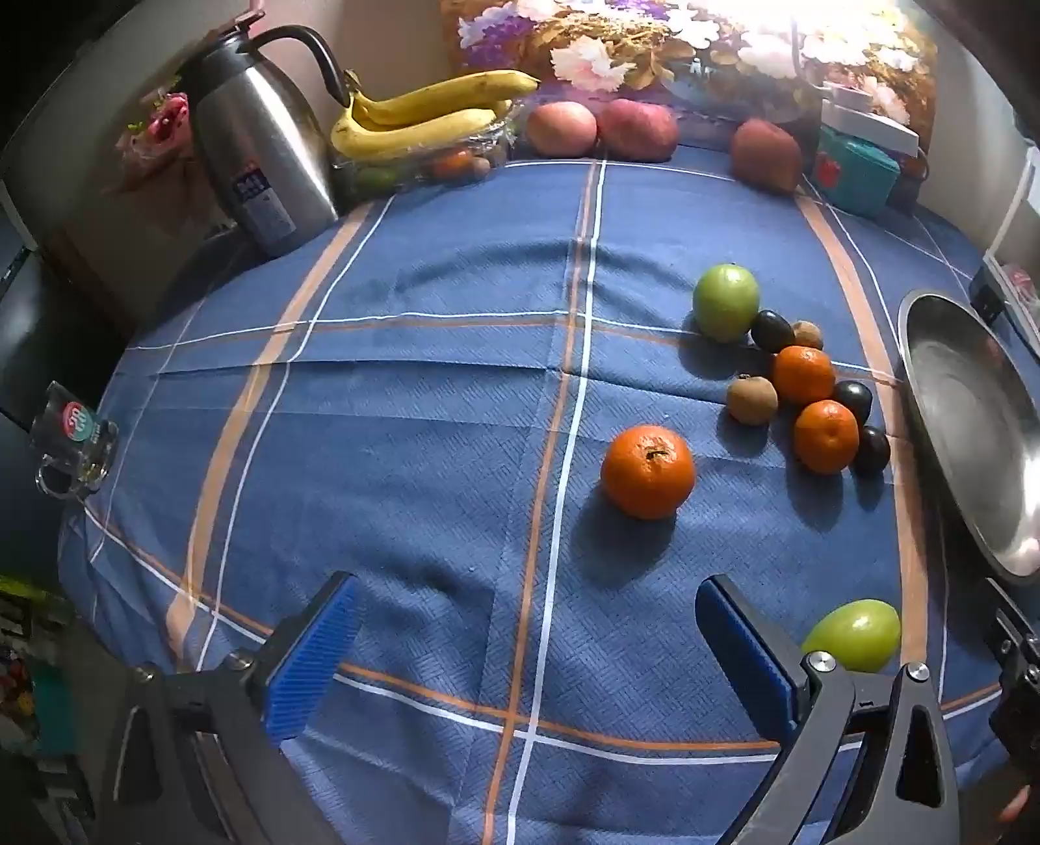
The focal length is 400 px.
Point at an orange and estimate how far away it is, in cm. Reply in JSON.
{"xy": [648, 473], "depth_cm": 15.2}
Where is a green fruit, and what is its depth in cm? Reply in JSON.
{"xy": [727, 292], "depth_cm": 18.3}
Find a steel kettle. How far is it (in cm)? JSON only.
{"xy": [276, 180], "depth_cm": 25.6}
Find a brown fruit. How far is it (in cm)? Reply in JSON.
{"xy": [753, 403], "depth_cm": 17.2}
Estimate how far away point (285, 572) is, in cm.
18.5
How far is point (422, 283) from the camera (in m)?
0.258
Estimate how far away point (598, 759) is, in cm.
13.0
